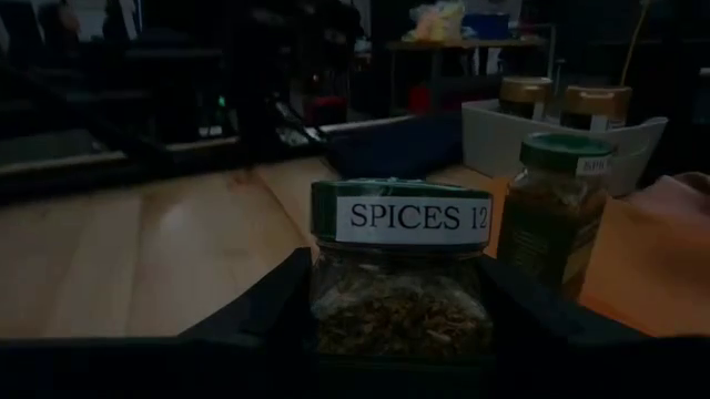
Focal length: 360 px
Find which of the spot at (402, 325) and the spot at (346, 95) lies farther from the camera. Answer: the spot at (346, 95)
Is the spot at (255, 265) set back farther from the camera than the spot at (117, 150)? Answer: no
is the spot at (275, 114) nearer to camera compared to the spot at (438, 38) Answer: yes
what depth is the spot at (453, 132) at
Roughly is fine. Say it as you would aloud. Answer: twenty inches
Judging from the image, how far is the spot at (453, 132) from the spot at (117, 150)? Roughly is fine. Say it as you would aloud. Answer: seventeen inches
